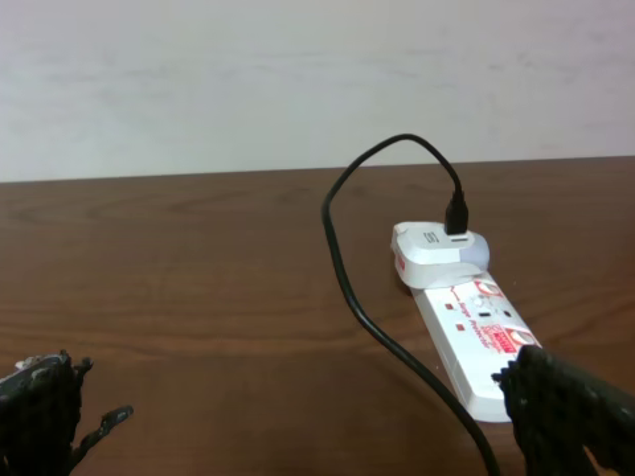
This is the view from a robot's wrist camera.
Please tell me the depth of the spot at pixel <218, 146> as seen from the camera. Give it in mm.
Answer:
582 mm or so.
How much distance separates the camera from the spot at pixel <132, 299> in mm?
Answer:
It's 367 mm away.
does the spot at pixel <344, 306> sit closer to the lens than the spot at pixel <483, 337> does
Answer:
No.
